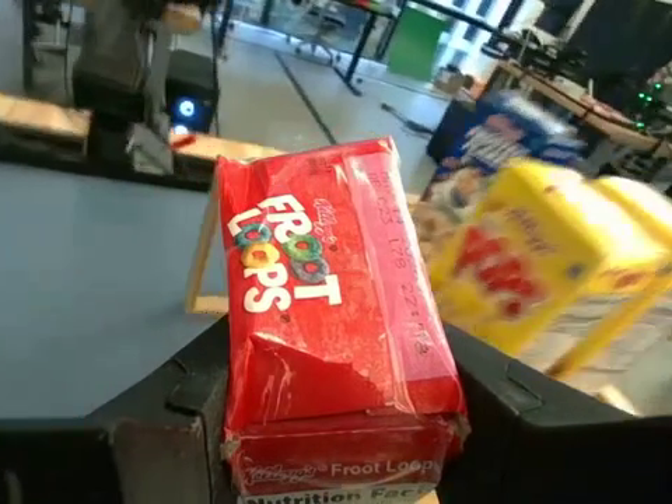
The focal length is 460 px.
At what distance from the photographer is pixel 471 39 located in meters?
5.16

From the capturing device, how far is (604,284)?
201 millimetres

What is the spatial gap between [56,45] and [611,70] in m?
3.60

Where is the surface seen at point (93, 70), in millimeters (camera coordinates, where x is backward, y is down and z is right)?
(-494, -208, -278)

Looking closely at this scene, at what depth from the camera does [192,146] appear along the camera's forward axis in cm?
73.8

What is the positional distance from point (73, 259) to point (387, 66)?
5.34 metres

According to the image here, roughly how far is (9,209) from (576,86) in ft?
12.16

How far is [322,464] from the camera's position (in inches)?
2.91

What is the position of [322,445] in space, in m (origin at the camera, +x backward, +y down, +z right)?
(-0.071, 0.030, -0.002)

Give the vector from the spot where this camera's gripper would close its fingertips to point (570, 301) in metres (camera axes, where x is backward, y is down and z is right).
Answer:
(-0.094, 0.003, 0.099)

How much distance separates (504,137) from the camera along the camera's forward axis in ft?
1.18

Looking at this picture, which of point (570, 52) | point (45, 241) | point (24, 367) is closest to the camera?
point (24, 367)

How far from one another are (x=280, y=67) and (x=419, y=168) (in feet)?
5.81

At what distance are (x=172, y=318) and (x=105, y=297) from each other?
0.226ft

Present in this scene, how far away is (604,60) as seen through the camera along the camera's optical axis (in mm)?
3442

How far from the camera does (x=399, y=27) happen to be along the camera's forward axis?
503.5 cm

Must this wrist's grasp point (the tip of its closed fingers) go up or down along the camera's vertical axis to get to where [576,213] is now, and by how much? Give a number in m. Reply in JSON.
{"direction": "up", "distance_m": 0.034}

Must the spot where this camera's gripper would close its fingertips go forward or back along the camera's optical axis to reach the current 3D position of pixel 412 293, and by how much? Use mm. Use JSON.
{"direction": "back", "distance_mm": 26}

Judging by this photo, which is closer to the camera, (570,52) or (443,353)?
(443,353)

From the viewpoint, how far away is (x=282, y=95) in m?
3.72

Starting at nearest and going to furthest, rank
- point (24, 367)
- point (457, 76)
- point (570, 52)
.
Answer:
point (24, 367)
point (570, 52)
point (457, 76)

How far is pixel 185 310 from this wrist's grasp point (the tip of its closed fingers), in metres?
0.39

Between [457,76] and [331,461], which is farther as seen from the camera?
[457,76]

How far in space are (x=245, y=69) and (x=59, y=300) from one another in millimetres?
3886

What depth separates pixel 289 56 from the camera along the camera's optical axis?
183.87 inches

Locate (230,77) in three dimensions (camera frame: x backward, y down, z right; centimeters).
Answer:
(-360.8, -140.8, -85.7)

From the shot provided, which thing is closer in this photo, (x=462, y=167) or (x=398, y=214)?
(x=398, y=214)
